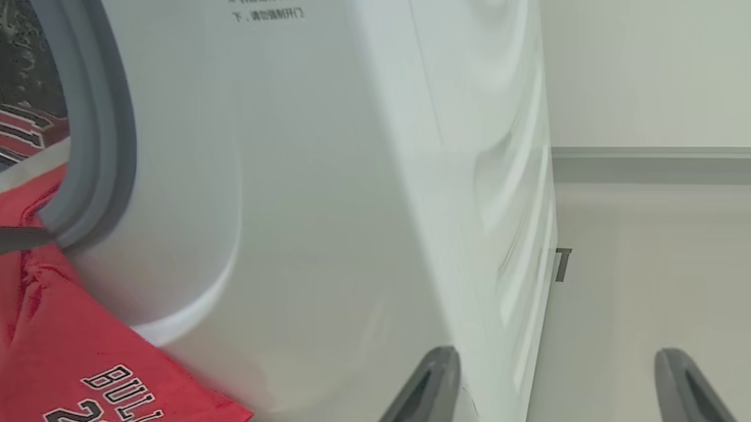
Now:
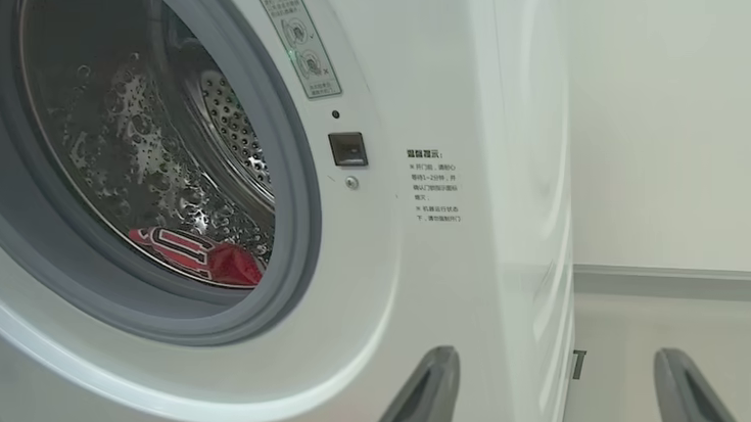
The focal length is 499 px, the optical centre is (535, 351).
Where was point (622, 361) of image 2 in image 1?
[612, 259]
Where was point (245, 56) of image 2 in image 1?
out of view
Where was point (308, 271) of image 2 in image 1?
[126, 132]
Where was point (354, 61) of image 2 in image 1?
out of view
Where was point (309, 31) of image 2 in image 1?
out of view
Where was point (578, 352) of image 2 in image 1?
[562, 250]
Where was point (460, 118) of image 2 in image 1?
out of view
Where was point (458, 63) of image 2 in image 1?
out of view
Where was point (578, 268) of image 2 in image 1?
[557, 152]
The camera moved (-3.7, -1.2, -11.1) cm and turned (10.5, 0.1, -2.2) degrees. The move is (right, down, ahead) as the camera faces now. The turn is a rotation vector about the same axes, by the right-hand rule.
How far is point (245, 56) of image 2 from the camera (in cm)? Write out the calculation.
Match in image 1: out of view, so can't triangulate
Depth ≈ 30.7 cm
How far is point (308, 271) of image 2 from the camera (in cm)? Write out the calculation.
Match in image 1: (126, 132)
Lens distortion: too large to triangulate
Depth ≈ 38.5 cm
